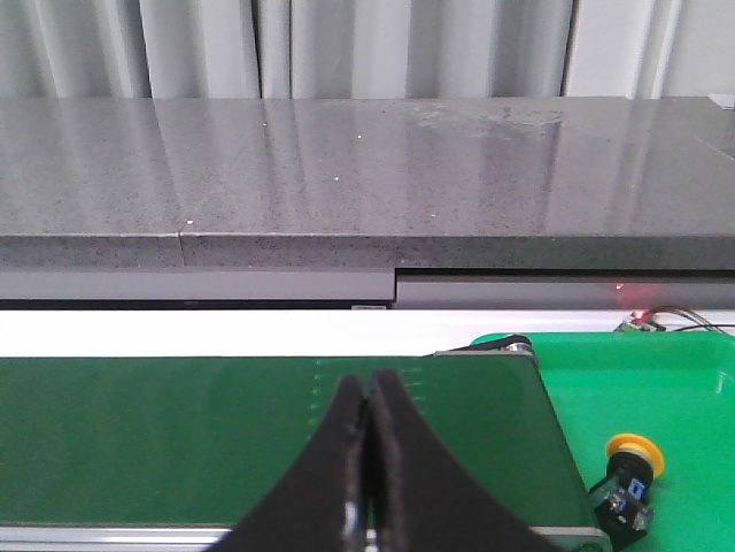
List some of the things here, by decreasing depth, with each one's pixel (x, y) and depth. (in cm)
- dark green board: [677, 390], 50.1 cm
- dark green board: [133, 441], 37.1 cm

